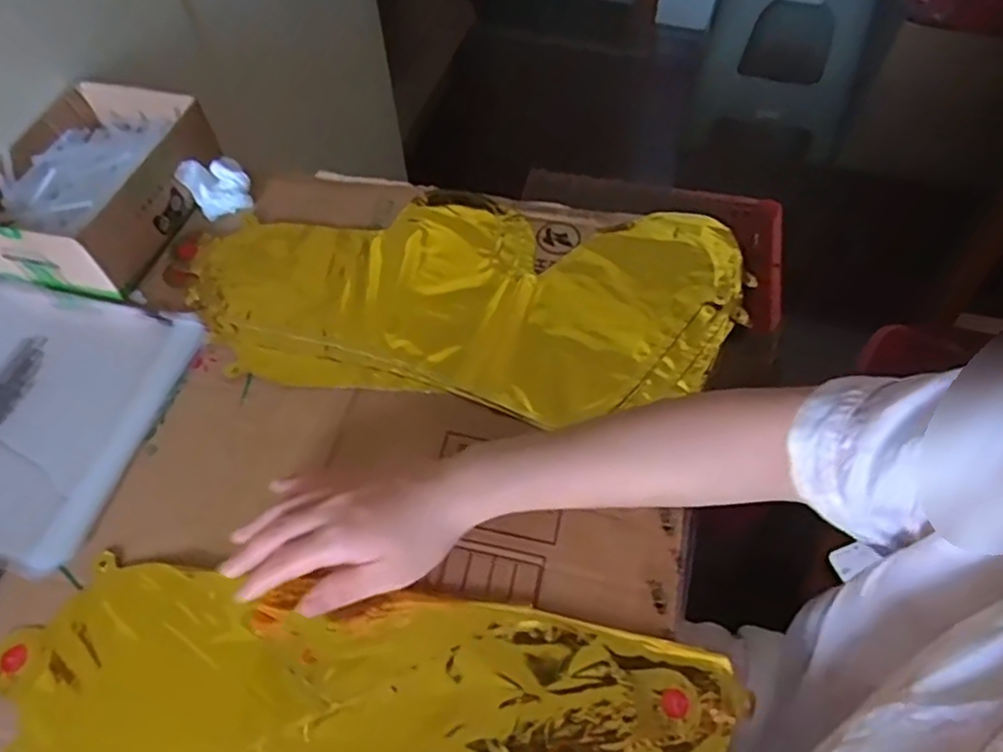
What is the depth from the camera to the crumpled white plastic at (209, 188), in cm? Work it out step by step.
Opposite edges: (176, 179), (250, 179)
Physical span across the view: about 6.6 cm
Span in pixels = 250 - 176 = 74 px
Focal length: about 700 px
Distance = focal length * physical span / span in pixels = 700 * 6.6 / 74 = 62.4 cm
